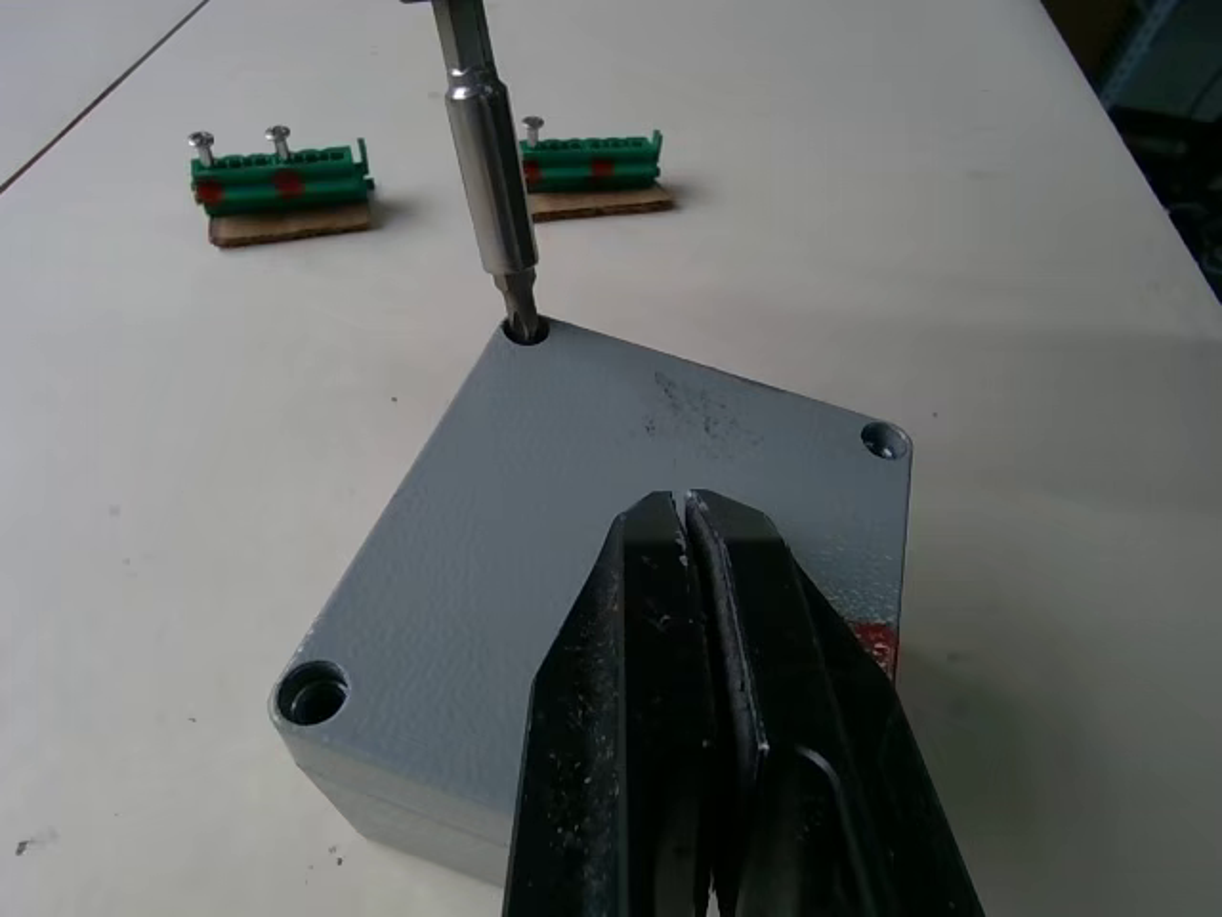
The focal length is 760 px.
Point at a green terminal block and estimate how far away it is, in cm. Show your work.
Location: (596, 163)
Opposite edges: (590, 138), (594, 189)
Size in pixels = √((594 − 590)² + (189 − 138)²) = 51 px
Real size ≈ 1.6 cm
Distance from the camera = focal length × real size ÷ size in pixels = 760 × 1.6 ÷ 51 = 23.8 cm
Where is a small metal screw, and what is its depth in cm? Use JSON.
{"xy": [201, 138], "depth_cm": 19.8}
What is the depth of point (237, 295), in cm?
20.1
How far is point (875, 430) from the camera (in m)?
0.123
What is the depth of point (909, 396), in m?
0.205
